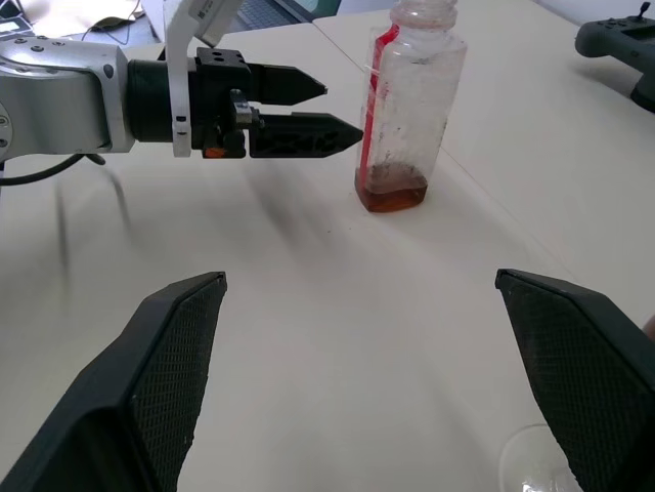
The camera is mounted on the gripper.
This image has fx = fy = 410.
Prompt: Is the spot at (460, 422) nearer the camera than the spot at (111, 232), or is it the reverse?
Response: spot at (460, 422)

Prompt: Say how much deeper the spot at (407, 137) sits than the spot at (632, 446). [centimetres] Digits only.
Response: 24.9

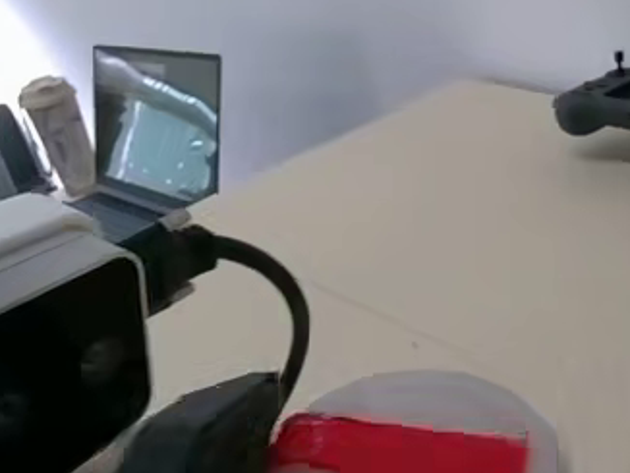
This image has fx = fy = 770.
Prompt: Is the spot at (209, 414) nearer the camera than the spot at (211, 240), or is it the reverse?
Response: spot at (209, 414)

